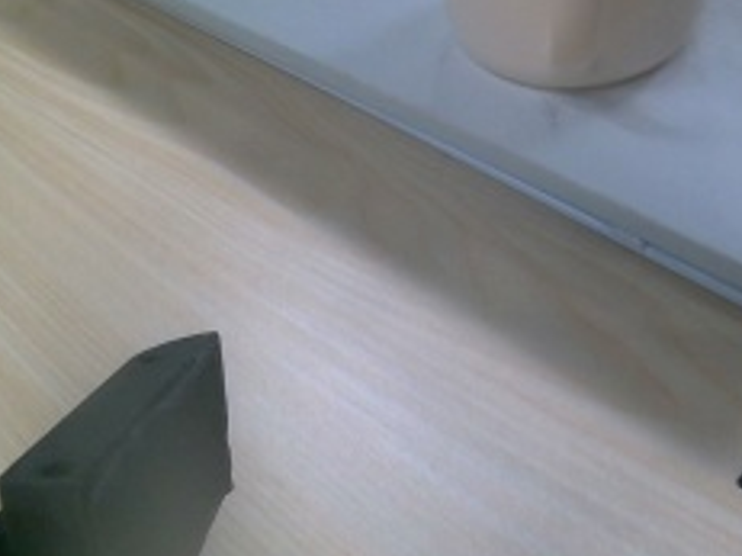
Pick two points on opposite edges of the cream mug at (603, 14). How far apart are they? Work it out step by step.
Physical size ≈ 7.5 cm
Edge pixels: (451, 14), (695, 14)
Size in pixels = 695 - 451 = 244 px
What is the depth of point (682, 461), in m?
0.168
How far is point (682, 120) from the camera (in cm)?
21.0
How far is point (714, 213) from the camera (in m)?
0.188
